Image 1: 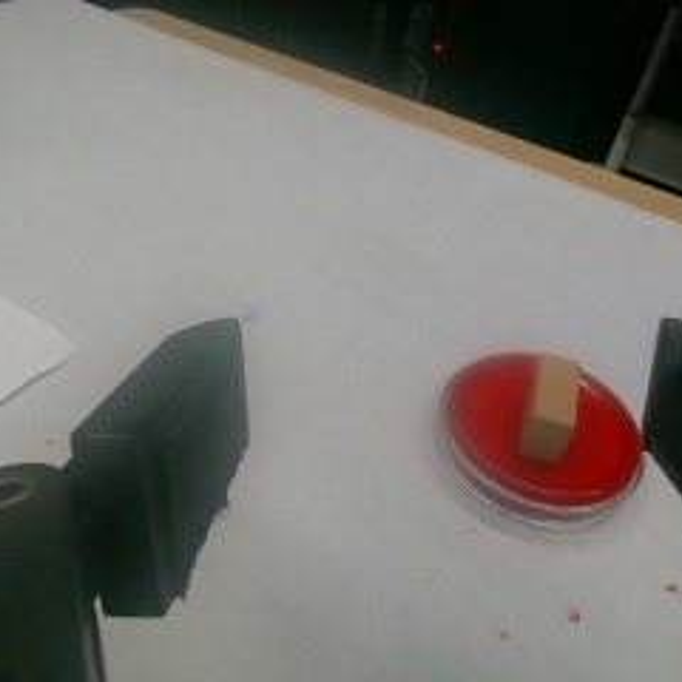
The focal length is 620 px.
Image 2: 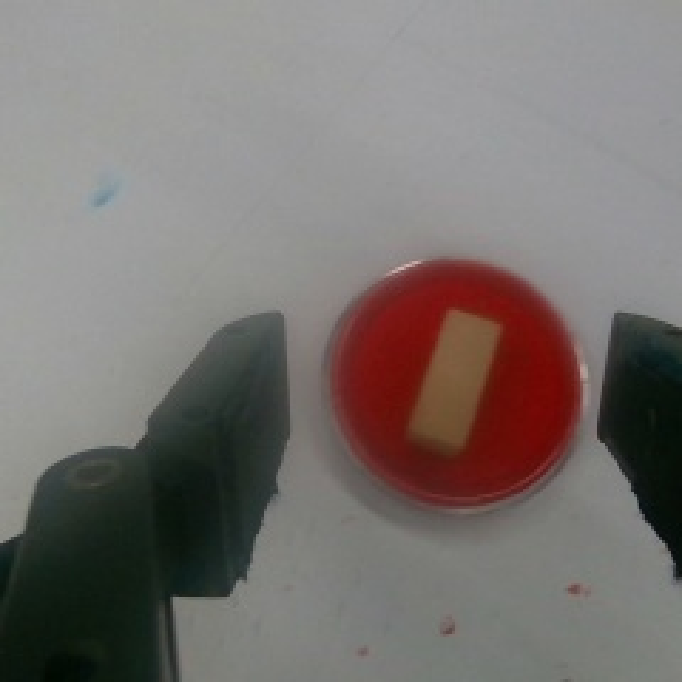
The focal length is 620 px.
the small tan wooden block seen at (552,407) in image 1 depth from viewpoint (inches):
8
